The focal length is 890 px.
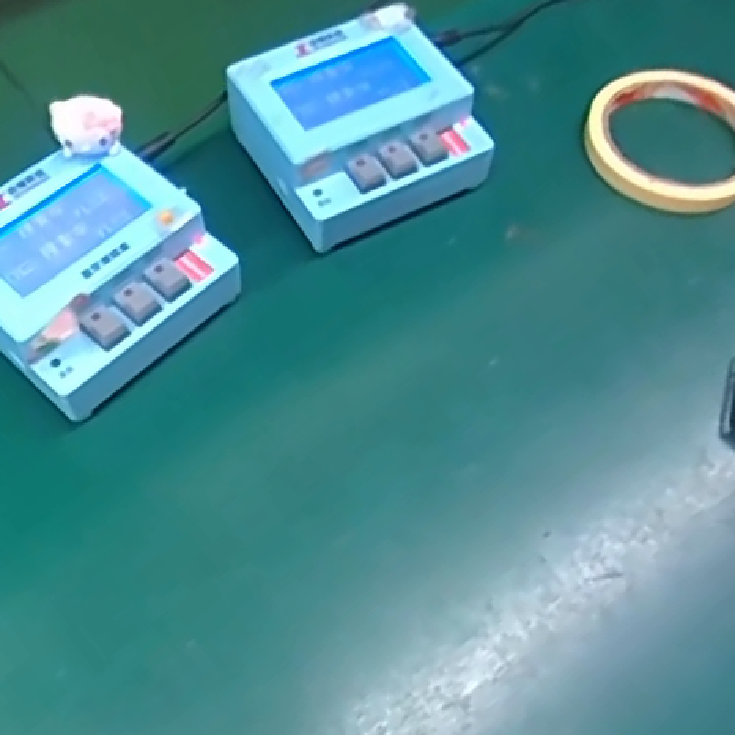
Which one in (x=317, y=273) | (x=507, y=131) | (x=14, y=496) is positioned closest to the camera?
(x=14, y=496)

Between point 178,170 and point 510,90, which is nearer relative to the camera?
point 178,170

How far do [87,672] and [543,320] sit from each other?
256mm

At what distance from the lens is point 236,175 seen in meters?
0.465

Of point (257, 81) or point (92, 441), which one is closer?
point (92, 441)

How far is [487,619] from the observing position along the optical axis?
350mm

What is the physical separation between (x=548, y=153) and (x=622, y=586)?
24.8 centimetres

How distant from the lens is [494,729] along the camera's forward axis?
33.0 cm

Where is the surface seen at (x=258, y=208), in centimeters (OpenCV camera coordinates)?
(-5.6, -8.1, 45.4)

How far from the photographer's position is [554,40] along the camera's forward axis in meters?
0.532

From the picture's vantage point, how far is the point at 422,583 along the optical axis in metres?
0.356

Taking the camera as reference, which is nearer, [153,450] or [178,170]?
[153,450]

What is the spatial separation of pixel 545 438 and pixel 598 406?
3.1cm

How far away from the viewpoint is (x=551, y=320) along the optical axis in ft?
1.408

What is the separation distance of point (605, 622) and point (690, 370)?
129 millimetres

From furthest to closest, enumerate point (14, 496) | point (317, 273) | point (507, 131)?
1. point (507, 131)
2. point (317, 273)
3. point (14, 496)

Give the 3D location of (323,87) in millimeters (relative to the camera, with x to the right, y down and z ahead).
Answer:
(-23, -140, 445)

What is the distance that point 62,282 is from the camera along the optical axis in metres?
0.368

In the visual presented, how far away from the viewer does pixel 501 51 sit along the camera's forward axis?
526mm

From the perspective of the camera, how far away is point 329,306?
419 mm

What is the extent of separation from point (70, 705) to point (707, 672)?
24.6cm

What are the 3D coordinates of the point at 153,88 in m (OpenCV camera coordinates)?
(-0.131, -0.170, 0.539)

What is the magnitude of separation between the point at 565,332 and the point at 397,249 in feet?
0.300
